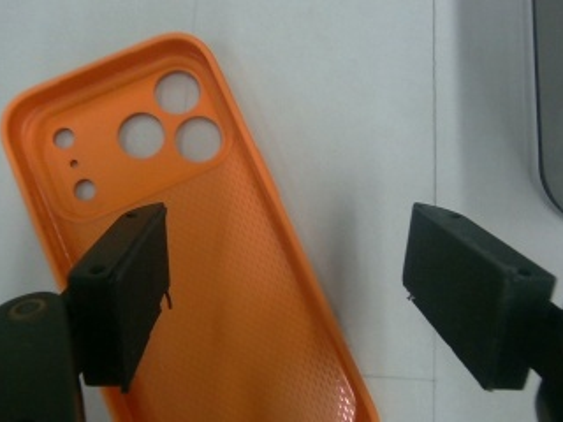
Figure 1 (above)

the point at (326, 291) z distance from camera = 0.14 m.
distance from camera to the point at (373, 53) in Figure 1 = 0.15 m.
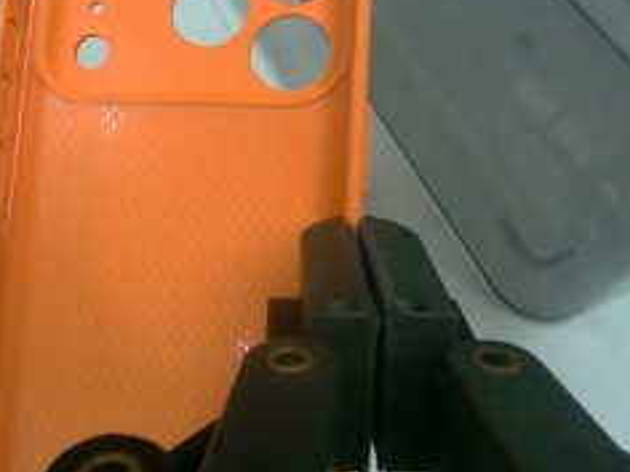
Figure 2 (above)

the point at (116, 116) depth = 0.11 m.
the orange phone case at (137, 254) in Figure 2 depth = 0.11 m.
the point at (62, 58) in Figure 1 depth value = 0.14 m.
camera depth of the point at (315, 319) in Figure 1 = 0.13 m.
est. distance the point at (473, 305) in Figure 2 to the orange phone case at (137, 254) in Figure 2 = 0.13 m.
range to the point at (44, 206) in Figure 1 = 0.12 m.
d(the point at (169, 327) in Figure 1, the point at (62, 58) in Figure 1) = 0.11 m.
